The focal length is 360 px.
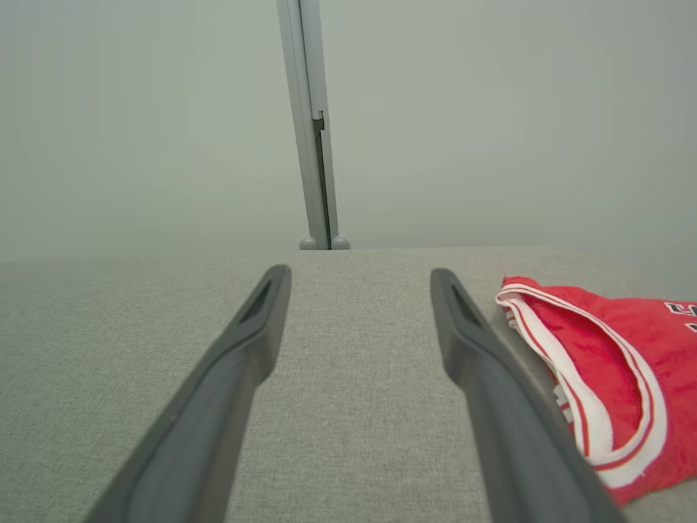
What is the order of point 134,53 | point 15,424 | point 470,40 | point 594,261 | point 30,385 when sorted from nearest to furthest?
point 15,424
point 30,385
point 594,261
point 470,40
point 134,53

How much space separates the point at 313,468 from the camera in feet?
0.70

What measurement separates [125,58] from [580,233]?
0.92 metres

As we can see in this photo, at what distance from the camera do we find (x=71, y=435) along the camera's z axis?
24.5 cm

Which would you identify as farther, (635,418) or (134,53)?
(134,53)

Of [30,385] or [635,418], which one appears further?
[30,385]

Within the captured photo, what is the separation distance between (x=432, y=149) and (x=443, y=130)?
38 millimetres

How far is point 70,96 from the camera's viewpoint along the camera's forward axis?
0.68 m

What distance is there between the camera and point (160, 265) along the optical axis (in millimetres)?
470

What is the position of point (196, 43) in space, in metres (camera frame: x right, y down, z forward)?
(-0.261, -0.374, 0.604)

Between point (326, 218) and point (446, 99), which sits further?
point (326, 218)

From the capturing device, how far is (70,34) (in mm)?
619

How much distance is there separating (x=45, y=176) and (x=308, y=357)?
82.5cm

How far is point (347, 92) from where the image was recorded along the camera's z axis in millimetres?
615

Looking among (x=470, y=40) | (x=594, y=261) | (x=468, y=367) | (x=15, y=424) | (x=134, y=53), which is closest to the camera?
(x=468, y=367)

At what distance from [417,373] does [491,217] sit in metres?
0.52

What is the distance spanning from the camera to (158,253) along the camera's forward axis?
0.83m

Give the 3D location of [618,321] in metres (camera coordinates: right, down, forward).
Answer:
(0.211, 0.047, 0.264)

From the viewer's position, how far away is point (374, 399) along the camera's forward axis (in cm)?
25.2

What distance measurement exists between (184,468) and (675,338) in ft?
1.09

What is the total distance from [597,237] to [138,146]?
0.94 meters

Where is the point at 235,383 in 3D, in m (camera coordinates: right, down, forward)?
(-0.022, 0.024, 0.071)

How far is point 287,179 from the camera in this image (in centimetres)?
70.9
